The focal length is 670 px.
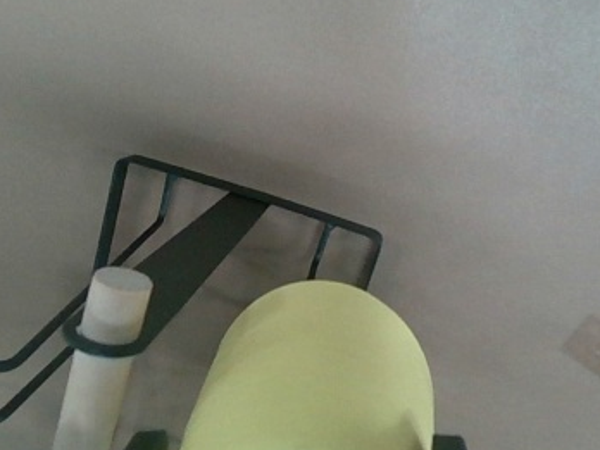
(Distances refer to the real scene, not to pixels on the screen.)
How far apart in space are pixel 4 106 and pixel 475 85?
0.737ft

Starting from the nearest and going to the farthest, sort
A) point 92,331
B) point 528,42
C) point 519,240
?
1. point 92,331
2. point 528,42
3. point 519,240

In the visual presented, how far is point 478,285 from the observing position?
31.8 centimetres

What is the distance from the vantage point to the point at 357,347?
0.527ft

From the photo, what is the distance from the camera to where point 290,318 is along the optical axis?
0.17 metres

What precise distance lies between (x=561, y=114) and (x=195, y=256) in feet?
0.59

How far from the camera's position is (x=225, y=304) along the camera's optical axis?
33.9 centimetres

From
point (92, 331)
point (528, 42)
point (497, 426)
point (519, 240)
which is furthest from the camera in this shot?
point (497, 426)

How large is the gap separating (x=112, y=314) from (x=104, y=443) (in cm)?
3.4

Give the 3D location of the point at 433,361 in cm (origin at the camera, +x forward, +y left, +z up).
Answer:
(33.0, -6.7, -6.8)

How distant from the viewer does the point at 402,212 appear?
0.32 m

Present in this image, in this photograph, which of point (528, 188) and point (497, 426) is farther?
point (497, 426)

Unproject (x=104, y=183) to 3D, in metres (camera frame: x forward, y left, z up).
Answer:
(0.334, 0.095, 0.020)

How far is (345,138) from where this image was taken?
1.021 feet

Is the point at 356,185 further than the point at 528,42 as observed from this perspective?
Yes

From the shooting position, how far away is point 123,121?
32.5 centimetres

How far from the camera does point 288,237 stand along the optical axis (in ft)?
1.07

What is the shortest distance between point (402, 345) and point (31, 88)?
23.8 centimetres

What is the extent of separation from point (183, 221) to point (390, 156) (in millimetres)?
106

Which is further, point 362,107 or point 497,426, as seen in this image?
point 497,426

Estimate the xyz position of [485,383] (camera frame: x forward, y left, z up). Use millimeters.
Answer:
(329, -93, -80)

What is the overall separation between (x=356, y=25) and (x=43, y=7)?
146 mm

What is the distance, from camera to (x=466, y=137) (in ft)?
0.99
